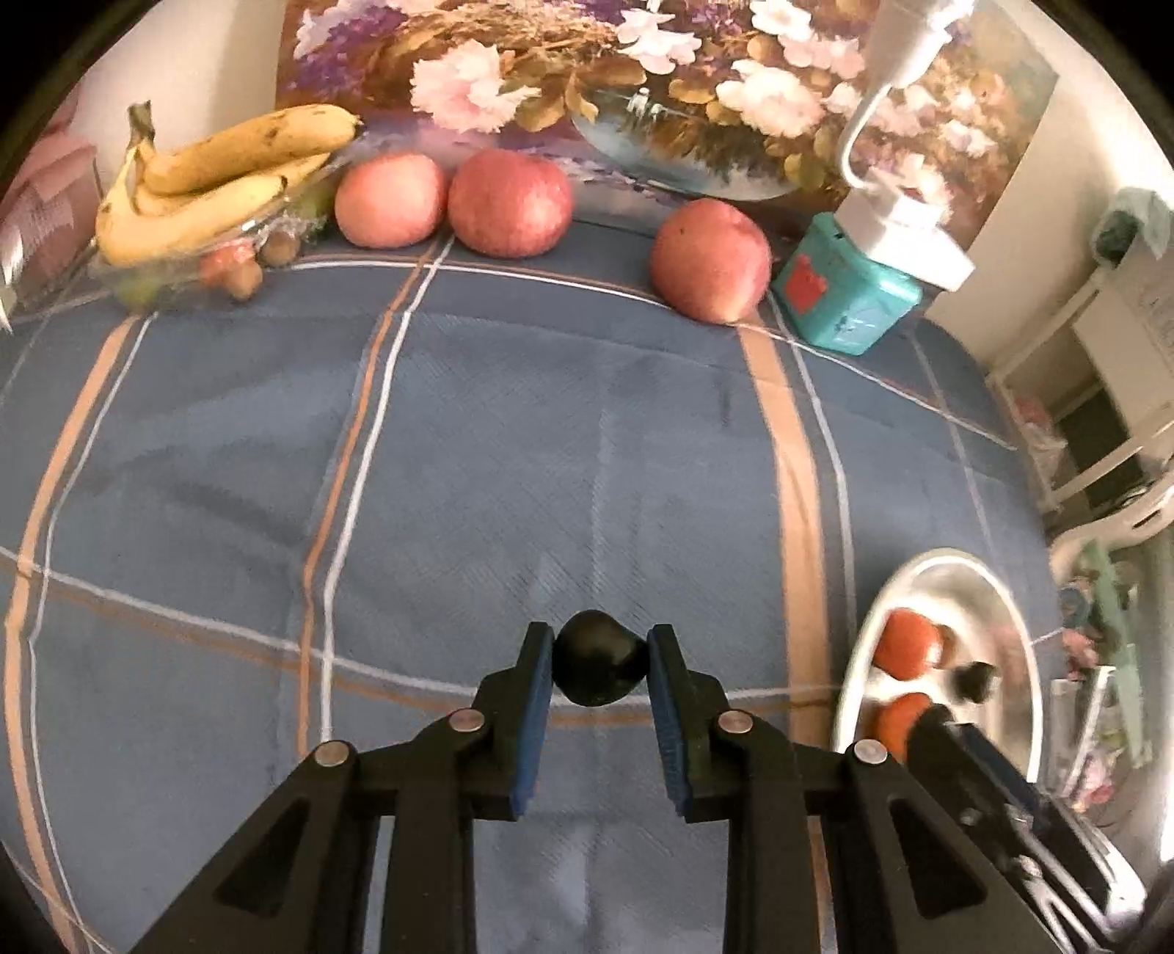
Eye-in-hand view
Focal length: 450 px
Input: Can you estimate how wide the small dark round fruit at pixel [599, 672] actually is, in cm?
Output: 2.4 cm
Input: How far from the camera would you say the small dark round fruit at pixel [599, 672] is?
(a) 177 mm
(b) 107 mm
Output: b
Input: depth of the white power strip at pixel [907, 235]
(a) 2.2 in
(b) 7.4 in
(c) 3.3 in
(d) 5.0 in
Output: b
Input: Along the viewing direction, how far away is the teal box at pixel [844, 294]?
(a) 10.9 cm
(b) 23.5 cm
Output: b
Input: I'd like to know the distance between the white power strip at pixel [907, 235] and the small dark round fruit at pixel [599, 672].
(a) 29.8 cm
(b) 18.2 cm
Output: a
